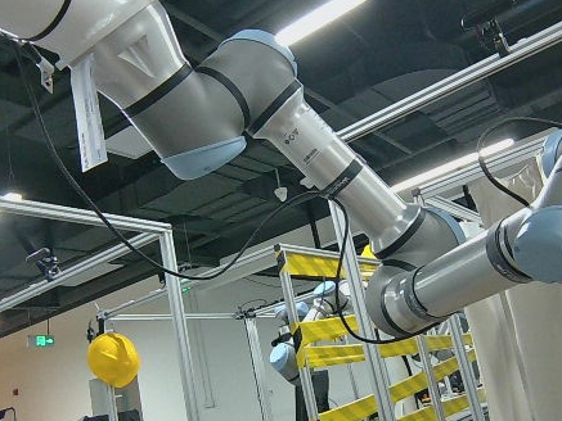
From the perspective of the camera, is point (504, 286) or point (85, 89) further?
point (85, 89)

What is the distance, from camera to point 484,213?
1958 millimetres

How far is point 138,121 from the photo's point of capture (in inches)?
32.62

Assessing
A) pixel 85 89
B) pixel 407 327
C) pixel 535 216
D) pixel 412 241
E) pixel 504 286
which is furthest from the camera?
pixel 412 241

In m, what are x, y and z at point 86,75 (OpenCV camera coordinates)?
(-0.239, -0.167, 0.767)

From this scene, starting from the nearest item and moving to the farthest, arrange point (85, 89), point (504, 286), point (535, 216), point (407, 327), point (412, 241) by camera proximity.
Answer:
point (535, 216), point (504, 286), point (85, 89), point (407, 327), point (412, 241)

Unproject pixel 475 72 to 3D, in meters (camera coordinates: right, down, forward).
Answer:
(0.451, -0.321, 1.373)

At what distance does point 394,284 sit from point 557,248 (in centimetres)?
32.0

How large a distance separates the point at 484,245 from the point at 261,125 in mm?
386

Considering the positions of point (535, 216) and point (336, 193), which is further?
point (336, 193)

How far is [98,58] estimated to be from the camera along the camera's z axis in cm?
76.9

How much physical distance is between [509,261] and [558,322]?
1.265m

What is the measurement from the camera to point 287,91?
898 mm

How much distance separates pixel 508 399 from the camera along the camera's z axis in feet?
6.879

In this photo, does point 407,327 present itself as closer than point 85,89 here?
No

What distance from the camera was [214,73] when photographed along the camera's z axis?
0.868 metres

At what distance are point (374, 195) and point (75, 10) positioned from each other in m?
0.488

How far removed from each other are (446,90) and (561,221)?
2.981ft

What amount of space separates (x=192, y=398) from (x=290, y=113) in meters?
1.190

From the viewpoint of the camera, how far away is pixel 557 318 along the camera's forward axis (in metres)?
1.733

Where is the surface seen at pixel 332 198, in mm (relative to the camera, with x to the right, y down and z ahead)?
(82, -19, 950)

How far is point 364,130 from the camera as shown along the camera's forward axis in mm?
1539

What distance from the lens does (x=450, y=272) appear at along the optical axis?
729 mm
